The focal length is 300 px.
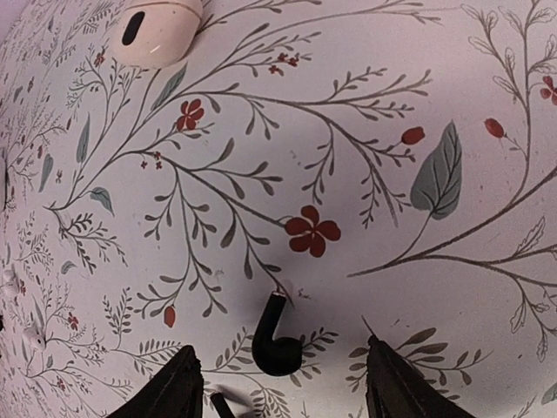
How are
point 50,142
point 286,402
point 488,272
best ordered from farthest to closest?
point 50,142
point 286,402
point 488,272

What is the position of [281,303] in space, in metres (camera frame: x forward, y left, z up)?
(0.104, -0.001, -0.035)

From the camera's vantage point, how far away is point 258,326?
0.111m

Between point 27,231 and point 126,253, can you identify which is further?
point 27,231

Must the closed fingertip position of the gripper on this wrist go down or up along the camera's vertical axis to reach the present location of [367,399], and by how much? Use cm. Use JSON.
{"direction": "down", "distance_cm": 2.0}

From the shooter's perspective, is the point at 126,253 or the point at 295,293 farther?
the point at 126,253

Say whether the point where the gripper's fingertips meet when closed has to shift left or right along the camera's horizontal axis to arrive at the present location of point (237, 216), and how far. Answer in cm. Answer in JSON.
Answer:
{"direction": "left", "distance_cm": 1.8}

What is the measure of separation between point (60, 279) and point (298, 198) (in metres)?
0.181

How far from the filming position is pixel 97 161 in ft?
0.495

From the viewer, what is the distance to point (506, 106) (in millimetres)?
79

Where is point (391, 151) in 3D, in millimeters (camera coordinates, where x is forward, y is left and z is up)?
(95, -38, 19)

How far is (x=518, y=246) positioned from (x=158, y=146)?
15.5 centimetres

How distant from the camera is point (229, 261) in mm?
116

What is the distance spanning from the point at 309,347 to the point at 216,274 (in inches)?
1.87

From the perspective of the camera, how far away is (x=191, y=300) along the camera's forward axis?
0.123 m

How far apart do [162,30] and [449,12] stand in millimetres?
121

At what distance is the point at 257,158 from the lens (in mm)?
113

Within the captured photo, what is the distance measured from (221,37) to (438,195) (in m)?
0.115

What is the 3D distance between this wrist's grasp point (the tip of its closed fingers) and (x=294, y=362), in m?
0.006

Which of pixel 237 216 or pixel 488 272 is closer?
pixel 488 272

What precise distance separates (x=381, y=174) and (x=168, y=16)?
11.3 centimetres

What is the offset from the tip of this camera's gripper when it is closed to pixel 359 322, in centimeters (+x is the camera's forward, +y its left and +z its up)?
(0.4, -2.7, 1.2)

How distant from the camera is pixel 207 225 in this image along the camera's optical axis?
12.0 cm

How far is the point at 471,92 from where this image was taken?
0.084m

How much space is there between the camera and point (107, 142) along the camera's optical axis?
14.8 centimetres

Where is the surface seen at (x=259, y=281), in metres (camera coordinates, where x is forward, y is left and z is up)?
(0.111, 0.008, -0.028)

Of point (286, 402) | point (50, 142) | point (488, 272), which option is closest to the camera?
point (488, 272)
